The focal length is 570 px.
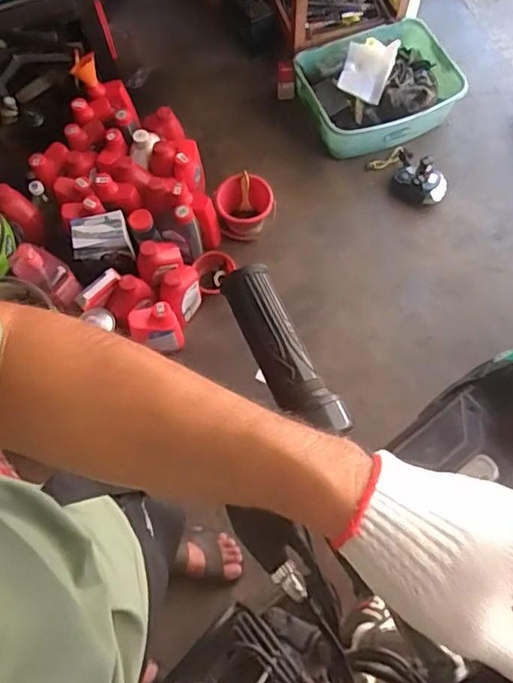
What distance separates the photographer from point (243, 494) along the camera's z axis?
315 millimetres

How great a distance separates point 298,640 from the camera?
0.833 metres

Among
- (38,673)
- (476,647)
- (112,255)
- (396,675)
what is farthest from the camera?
(112,255)

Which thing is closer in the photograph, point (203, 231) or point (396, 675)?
point (396, 675)

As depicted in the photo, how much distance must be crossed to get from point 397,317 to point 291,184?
51.0 cm

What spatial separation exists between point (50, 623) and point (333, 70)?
5.392 feet

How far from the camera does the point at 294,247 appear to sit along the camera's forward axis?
1.525m

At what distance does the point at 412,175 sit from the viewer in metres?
1.581

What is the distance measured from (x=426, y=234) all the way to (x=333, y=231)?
0.900 feet

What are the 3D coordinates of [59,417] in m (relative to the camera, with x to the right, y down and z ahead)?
(-0.109, 0.040, 0.325)

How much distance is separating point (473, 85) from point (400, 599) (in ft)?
6.037

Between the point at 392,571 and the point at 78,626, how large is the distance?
19.8 centimetres

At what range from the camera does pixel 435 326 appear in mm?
1491

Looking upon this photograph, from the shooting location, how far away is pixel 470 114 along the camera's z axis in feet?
5.617

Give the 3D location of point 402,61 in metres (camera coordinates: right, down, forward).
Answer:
(0.437, -0.840, 1.603)

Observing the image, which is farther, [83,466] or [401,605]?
[83,466]

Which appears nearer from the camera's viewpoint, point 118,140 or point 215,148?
point 118,140

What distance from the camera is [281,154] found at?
1.711 metres

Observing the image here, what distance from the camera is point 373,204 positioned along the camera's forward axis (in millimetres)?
1574

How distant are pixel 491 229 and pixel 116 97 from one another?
110.7cm

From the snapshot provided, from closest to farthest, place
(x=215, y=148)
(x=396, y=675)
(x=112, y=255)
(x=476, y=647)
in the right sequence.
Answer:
(x=476, y=647)
(x=396, y=675)
(x=112, y=255)
(x=215, y=148)

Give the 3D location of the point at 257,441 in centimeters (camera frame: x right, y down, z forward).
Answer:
(0.0, 5.0, 30.2)

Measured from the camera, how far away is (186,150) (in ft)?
4.681
